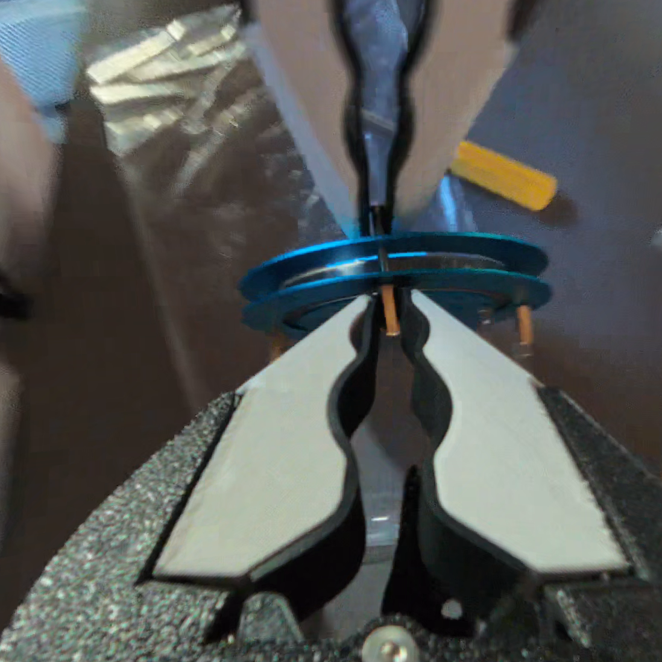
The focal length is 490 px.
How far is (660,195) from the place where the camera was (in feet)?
0.765

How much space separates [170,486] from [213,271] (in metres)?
0.211

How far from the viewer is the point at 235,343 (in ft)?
0.889

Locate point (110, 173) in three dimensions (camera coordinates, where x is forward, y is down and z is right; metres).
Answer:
(0.299, -0.087, -0.122)

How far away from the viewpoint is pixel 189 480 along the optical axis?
0.260 ft

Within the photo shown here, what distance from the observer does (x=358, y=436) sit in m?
0.251

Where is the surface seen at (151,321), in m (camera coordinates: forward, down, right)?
(0.283, -0.004, -0.096)

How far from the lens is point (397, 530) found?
0.789 feet

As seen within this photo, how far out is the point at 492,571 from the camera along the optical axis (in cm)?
6.2

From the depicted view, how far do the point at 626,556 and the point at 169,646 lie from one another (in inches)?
2.28

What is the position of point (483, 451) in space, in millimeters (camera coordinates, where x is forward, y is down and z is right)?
(78, 21, 26)

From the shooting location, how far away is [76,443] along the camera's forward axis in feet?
0.934

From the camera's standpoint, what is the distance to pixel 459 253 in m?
0.139

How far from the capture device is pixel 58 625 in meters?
0.062
